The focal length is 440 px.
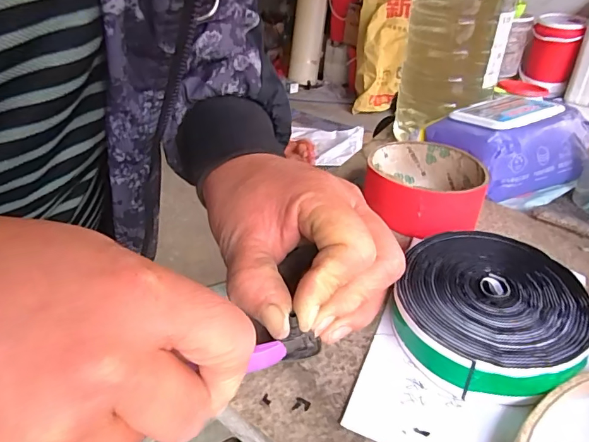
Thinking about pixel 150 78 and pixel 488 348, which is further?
pixel 150 78

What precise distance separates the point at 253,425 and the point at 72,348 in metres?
0.092

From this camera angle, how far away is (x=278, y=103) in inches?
12.91

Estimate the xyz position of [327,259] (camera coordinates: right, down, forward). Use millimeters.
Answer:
(16, 18, 207)

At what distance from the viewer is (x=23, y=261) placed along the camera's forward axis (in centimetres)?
14.7

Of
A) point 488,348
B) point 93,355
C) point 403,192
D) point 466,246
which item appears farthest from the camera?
point 403,192

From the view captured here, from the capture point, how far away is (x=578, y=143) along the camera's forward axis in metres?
0.376

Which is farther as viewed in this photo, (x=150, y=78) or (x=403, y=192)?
(x=403, y=192)

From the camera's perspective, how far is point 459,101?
439 millimetres

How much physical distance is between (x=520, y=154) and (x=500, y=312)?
17.8 centimetres

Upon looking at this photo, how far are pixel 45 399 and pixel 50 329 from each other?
20mm

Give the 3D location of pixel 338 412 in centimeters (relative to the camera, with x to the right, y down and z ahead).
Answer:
(2.0, 8.6, 19.8)

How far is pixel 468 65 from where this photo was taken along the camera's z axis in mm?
415

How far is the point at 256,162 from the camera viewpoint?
0.258 meters

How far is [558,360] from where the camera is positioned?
0.188 m

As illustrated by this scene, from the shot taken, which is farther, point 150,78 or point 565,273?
point 150,78

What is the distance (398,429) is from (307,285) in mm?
74

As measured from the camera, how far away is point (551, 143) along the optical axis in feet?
1.184

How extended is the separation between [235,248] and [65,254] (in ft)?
0.304

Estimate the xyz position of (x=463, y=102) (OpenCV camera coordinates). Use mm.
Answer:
(167, -117, 436)

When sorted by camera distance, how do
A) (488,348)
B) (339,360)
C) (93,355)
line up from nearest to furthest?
(93,355), (488,348), (339,360)

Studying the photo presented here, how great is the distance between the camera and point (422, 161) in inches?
13.72
